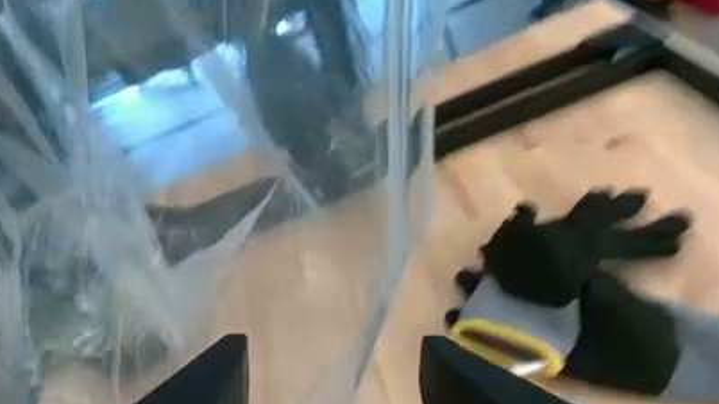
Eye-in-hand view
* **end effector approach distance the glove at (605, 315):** 0.25 m
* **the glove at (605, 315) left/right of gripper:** Right
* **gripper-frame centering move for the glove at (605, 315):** Right by 0.20 m and down by 0.11 m
